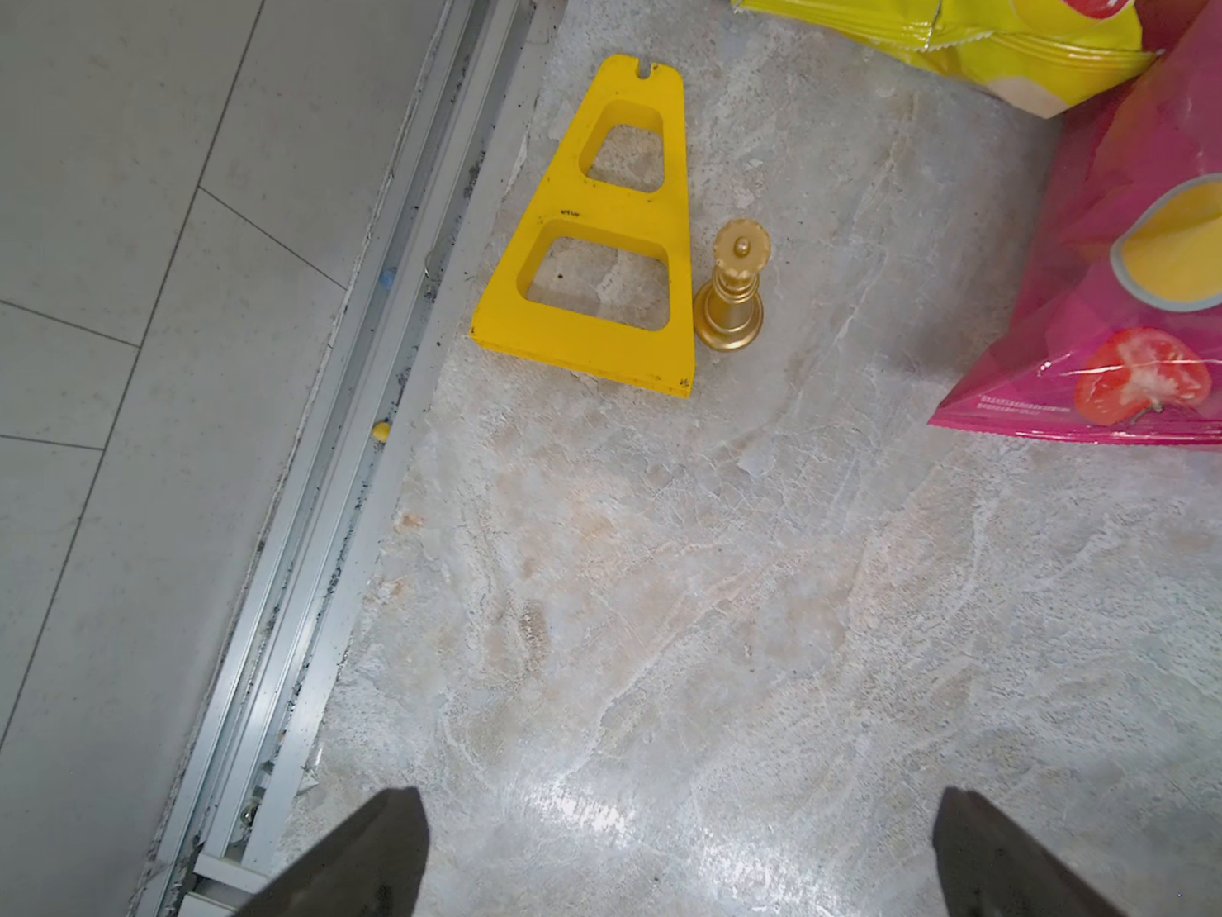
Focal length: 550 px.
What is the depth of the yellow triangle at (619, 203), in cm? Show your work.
Real span ≈ 12.8 cm
Edge pixels: (577, 372), (654, 64)
Span in the image = √((654 − 577)² + (372 − 64)²) = 317 px
Distance = focal length × real span / span in the image = 550 × 12.8 / 317 = 22.2 cm
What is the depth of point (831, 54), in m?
0.252
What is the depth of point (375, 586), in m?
0.245
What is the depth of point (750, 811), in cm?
24.1
